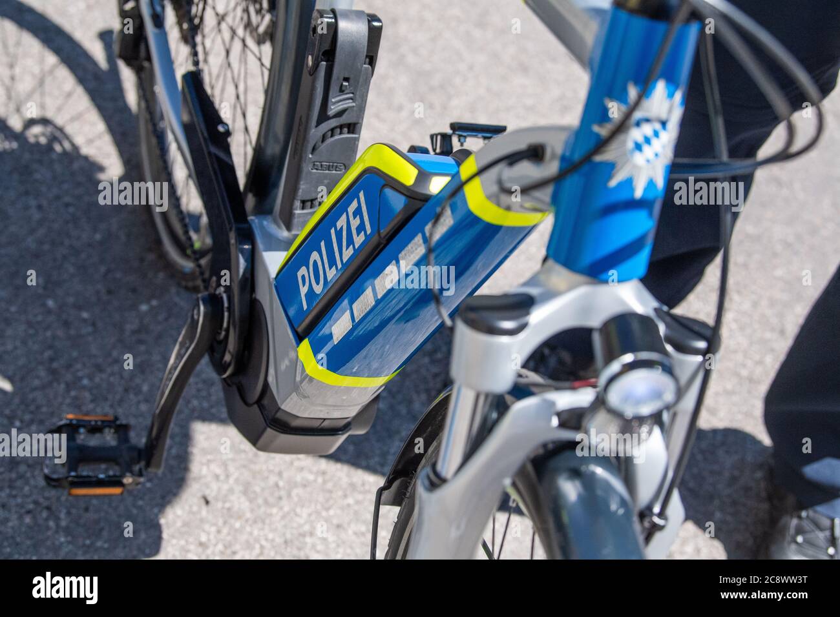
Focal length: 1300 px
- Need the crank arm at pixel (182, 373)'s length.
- 0.6 ft
